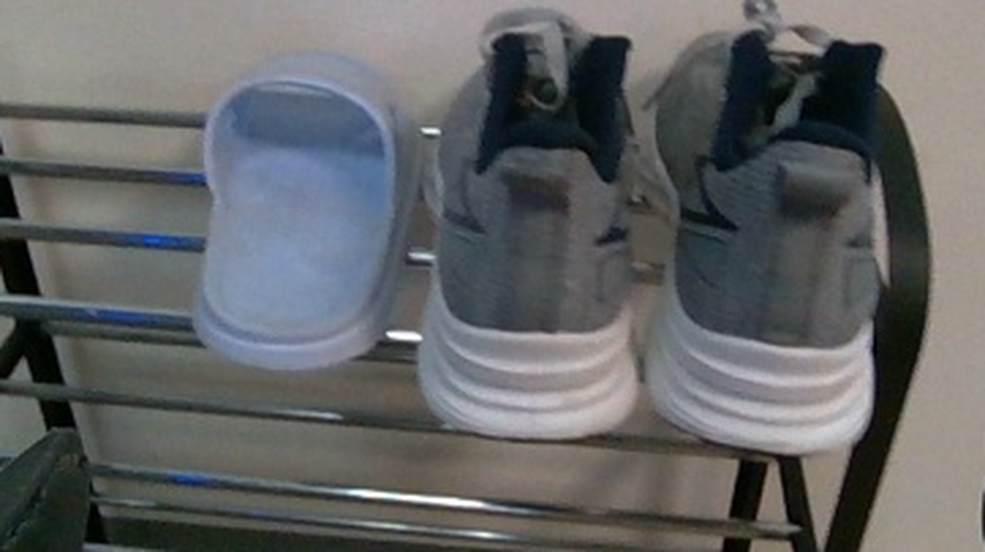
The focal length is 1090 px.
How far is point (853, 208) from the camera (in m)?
0.337
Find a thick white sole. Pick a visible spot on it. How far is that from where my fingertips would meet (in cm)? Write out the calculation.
Where the fingertips would meet: at (534, 470), depth ≈ 10.0 cm
Thick white sole: at (499, 384), depth ≈ 37.7 cm
Ahead = object depth - fingertip depth = 37.7 - 10.0 = 27.7 cm
Right of the fingertips ≈ 0.9 cm
Down from the fingertips ≈ 3.2 cm
Straight-line distance = √(ahead² + right² + down²) = √(27.7² + 0.9² + 3.2²) = 27.9 cm
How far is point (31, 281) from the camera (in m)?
0.630
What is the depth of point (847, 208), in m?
0.336
